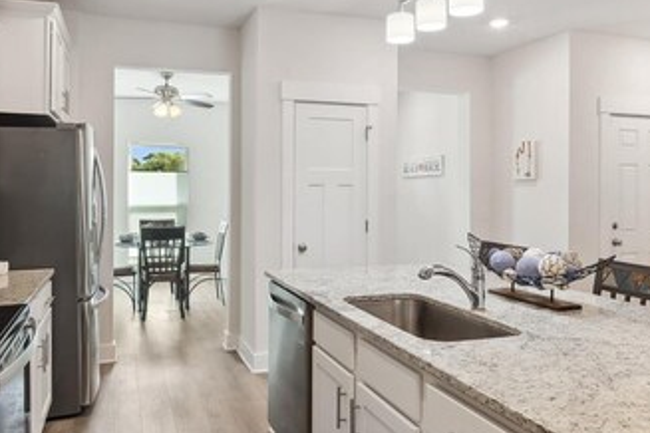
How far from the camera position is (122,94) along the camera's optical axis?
23.5 feet

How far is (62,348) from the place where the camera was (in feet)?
10.2

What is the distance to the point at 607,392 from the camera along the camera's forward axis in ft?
4.26

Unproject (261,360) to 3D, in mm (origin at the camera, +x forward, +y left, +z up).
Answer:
(4066, 468, -1023)

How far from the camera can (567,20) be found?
4358 millimetres

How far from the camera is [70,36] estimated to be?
12.7ft

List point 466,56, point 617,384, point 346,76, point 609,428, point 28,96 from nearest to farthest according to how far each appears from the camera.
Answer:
1. point 609,428
2. point 617,384
3. point 28,96
4. point 346,76
5. point 466,56

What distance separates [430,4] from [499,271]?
1.14m

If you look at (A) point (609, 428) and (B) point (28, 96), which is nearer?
(A) point (609, 428)

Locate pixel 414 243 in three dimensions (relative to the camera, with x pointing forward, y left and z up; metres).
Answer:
(6.23, -0.98, -0.28)

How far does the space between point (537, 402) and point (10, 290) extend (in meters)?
2.08

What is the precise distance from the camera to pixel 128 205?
7416mm

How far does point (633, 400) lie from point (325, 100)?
10.6 feet

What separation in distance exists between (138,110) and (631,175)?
594cm

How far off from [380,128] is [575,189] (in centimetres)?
171

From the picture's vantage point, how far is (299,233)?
4.16 meters

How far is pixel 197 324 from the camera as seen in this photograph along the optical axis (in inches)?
211

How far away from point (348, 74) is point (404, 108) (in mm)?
2602

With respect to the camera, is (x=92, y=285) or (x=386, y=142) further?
(x=386, y=142)

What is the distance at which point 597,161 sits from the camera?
15.5ft

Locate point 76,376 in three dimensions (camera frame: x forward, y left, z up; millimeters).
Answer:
(3155, 1414, -897)

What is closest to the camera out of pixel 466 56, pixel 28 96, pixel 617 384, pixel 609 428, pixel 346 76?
pixel 609 428
